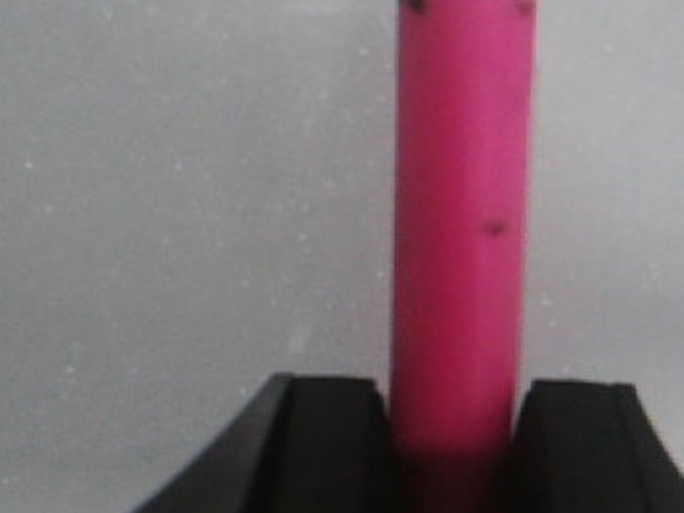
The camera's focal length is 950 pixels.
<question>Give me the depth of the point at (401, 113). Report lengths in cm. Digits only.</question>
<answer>10.0</answer>
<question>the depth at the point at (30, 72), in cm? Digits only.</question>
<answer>15.7</answer>
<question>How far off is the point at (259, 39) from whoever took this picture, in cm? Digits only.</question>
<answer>15.2</answer>
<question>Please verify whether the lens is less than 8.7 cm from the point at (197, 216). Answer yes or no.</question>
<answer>no</answer>
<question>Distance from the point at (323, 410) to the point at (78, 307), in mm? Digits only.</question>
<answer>73</answer>
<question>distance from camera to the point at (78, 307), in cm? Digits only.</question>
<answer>16.6</answer>
